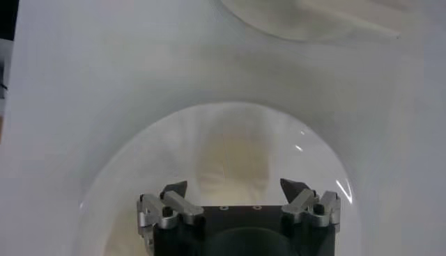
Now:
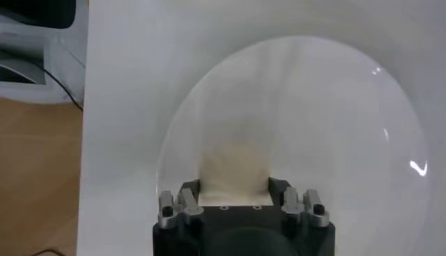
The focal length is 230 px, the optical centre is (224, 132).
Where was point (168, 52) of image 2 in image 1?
[98, 108]
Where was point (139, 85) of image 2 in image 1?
[65, 141]
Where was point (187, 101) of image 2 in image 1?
[111, 164]
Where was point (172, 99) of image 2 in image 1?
[100, 156]
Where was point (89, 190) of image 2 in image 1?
out of view
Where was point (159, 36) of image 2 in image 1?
[90, 92]
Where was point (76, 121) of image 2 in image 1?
hidden
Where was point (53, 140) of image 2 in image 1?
hidden
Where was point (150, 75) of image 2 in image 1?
[77, 131]
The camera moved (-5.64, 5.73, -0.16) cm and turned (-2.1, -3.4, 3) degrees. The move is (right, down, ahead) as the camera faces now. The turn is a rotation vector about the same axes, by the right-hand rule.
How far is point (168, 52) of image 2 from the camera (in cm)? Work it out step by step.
Match in image 1: (98, 108)
Lens distortion: small
With the camera's turn undone = (98, 108) rotated by (2.1, 3.4, -3) degrees = (113, 106)
Parallax in x = 113 - 168 = -55 px
Pixels from centre = 113 - 224 = -111 px
Depth = (focal length * move right - pixels from centre * move ahead) / parallax = (230 * (-5.64) - (-111) * (-0.16)) / (-55) = (-1297.2 - 17.76) / (-55) = -1314.96 / (-55) = 23.9 cm
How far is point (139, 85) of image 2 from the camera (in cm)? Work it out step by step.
Match in image 1: (65, 141)
Lens distortion: small
With the camera's turn undone = (65, 141) rotated by (2.1, 3.4, -3) degrees = (85, 140)
Parallax in y = 140 - 85 = 55 px
Pixels from centre = 140 - 132 = 8 px
Depth = (focal length * move down - pixels from centre * move ahead) / parallax = (230 * 5.73 - 8 * (-0.16)) / 55 = (1317.9 - (-1.28)) / 55 = 1319.18 / 55 = 24.0 cm
